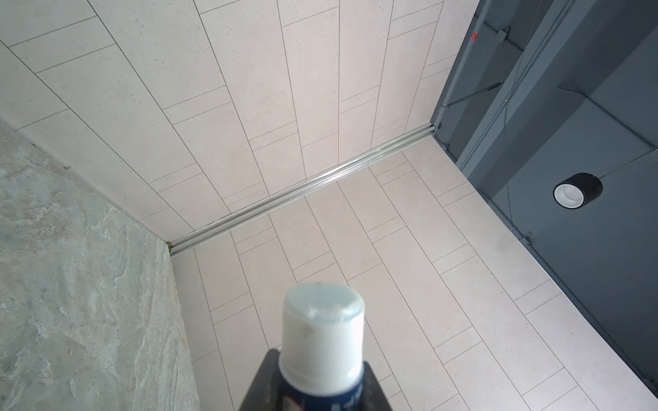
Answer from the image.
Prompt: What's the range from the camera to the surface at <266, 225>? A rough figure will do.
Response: 86 cm

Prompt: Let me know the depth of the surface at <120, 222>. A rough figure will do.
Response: 56 cm

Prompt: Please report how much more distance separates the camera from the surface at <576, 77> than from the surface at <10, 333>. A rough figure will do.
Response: 199 cm

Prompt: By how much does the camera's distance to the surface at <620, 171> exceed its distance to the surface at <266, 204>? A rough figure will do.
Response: 143 cm

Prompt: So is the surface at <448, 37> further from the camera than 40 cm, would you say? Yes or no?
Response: yes

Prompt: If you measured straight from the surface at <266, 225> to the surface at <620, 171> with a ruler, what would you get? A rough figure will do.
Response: 286 cm

